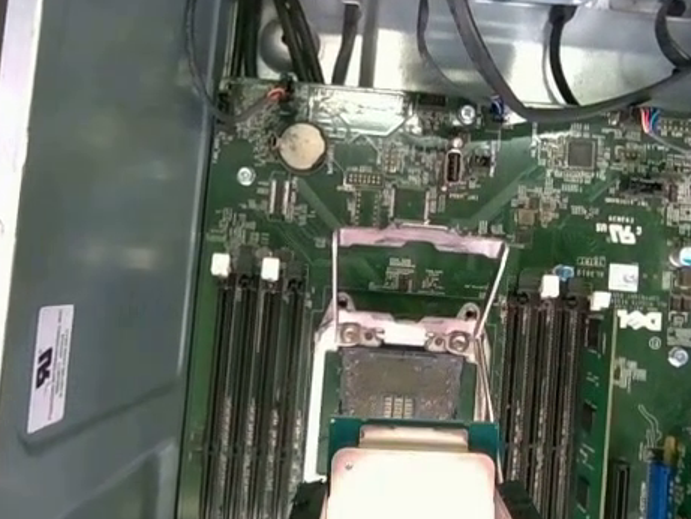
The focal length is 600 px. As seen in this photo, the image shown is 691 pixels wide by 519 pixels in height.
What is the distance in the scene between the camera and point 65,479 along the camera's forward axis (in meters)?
0.16

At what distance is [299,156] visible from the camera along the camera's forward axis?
259 mm

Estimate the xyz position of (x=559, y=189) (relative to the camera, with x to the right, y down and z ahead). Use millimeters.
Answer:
(95, -31, 258)

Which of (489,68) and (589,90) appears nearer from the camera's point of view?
(489,68)

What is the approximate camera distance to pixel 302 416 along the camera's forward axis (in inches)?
10.03

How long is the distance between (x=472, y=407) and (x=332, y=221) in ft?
0.33

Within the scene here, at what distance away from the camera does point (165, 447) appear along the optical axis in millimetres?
245

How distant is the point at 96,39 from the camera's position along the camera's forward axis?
15.2 centimetres

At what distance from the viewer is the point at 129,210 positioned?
0.19 m

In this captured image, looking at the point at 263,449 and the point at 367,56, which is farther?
the point at 367,56

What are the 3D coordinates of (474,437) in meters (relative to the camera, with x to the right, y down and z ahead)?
(0.034, 0.046, 0.153)

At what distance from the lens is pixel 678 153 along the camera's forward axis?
25.7 centimetres

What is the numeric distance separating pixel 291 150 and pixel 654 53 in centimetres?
17.7

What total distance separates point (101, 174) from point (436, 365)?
153mm

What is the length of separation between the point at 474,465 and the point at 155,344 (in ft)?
0.42

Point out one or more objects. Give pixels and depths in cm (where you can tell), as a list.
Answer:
- open socket (396,381): 25.3 cm
- green motherboard (621,393)

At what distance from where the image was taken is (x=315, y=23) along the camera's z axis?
0.28 meters

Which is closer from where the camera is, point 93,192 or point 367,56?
point 93,192
